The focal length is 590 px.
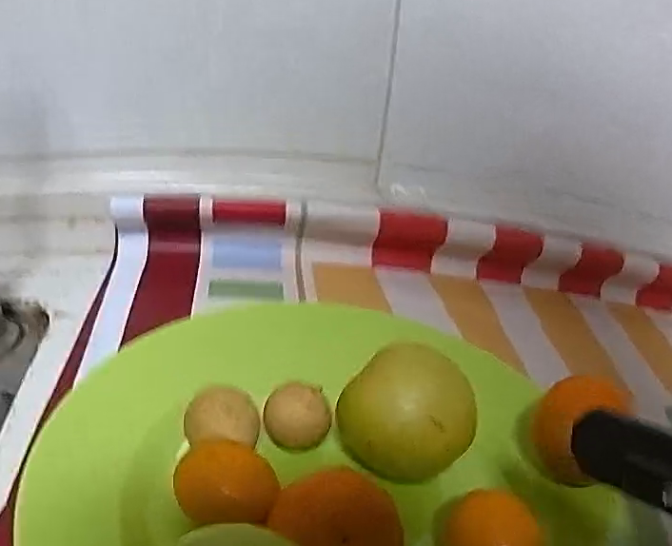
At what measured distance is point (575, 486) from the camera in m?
0.21

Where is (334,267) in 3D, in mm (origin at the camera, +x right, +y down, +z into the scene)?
(-1, -3, 358)

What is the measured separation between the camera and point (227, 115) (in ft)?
1.10

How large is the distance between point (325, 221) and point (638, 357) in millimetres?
212

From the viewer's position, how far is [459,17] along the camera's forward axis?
31.9 cm

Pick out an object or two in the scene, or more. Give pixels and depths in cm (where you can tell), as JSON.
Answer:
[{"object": "yellow-green pear", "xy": [406, 412], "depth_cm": 19.1}, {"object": "orange", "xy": [563, 417]}]

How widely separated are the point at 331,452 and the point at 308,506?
0.214 ft

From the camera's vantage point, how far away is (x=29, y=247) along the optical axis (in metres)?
0.34

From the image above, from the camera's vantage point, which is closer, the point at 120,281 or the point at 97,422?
the point at 97,422

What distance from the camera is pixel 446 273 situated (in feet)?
1.23

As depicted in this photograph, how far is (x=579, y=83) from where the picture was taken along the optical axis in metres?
0.34

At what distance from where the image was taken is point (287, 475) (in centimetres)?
20.3

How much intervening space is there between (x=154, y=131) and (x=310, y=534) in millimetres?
264

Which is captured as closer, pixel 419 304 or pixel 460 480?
pixel 460 480

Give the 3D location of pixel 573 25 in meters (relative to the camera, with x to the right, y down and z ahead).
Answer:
(0.151, -0.162, 0.324)

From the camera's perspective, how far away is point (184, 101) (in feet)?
1.07

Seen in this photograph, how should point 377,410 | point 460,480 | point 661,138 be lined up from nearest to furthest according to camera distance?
point 377,410
point 460,480
point 661,138

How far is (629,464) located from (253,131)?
0.28m
